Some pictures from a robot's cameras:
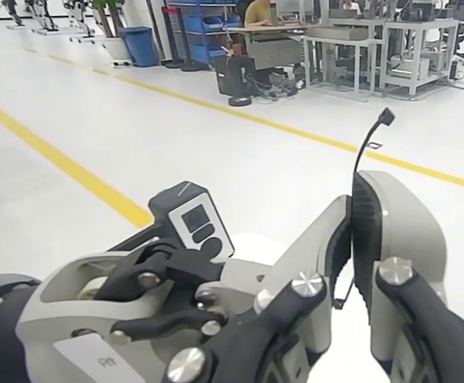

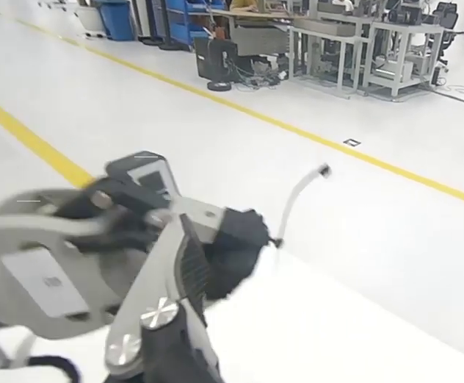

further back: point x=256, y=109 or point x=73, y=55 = point x=73, y=55
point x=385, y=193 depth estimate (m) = 1.90
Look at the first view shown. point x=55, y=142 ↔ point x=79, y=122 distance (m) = 0.47
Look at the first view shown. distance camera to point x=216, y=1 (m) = 5.05
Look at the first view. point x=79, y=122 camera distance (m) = 3.71
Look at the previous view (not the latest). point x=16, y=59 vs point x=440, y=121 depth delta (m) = 3.82
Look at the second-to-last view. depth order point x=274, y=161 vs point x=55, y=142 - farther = point x=55, y=142
